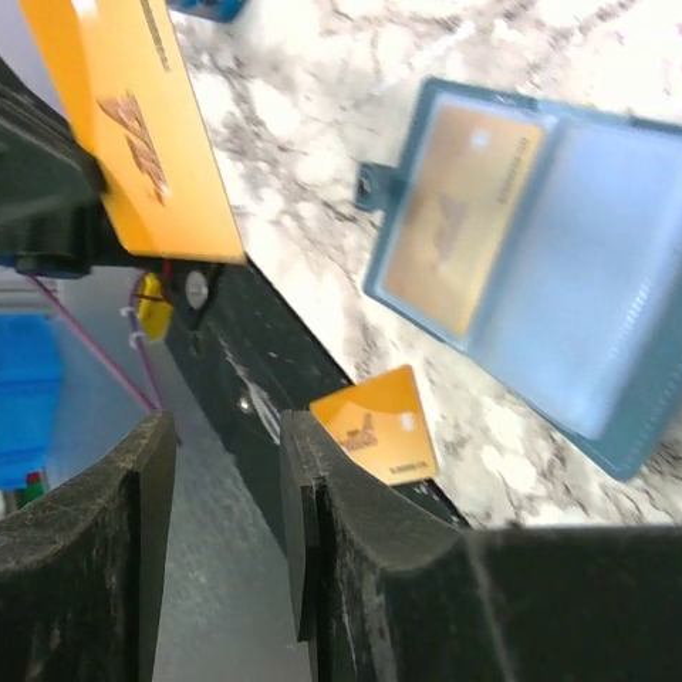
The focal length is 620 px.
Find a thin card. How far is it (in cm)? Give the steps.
Location: (480, 149)
Opposite edges: (418, 310), (493, 113)
Span in pixels = sqrt((493 - 418)^2 + (310 - 113)^2) = 211 px
Real span: about 8.6 cm
Depth = focal length * real span / span in pixels = 620 * 8.6 / 211 = 25.3 cm
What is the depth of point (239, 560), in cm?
43.6
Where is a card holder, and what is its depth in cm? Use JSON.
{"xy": [648, 209], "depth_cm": 18.6}
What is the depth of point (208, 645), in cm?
48.3
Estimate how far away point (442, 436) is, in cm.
28.0
